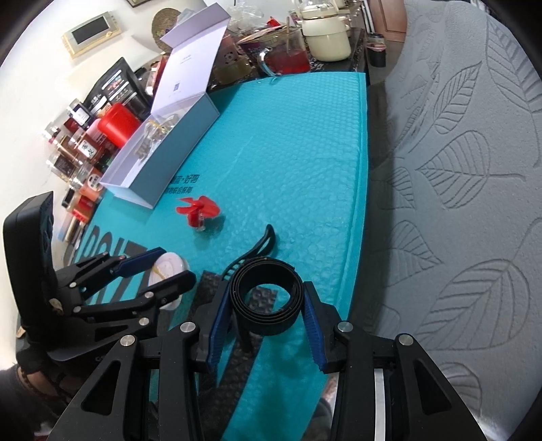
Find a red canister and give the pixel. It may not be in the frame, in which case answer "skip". (x=117, y=123)
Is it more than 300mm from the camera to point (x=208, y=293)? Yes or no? No.
